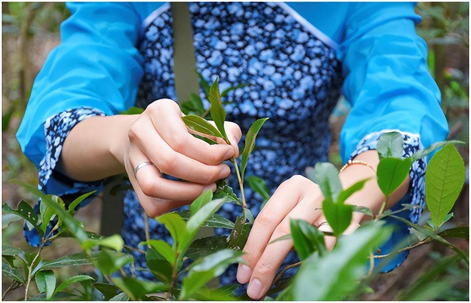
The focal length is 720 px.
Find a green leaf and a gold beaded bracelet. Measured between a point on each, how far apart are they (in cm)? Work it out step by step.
Green leaf: pixel (443, 182), depth ≈ 58.8 cm
Gold beaded bracelet: pixel (356, 162), depth ≈ 82.5 cm
Gap in the image plane ≈ 3.3 cm
Depth gap = 82.5 - 58.8 = 23.7 cm
Total distance = √(gap in the image plane² + depth gap²) = √(3.3² + 23.7²) = 23.9 cm
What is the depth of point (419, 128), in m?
0.906
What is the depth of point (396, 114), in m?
0.924
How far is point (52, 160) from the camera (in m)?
0.936
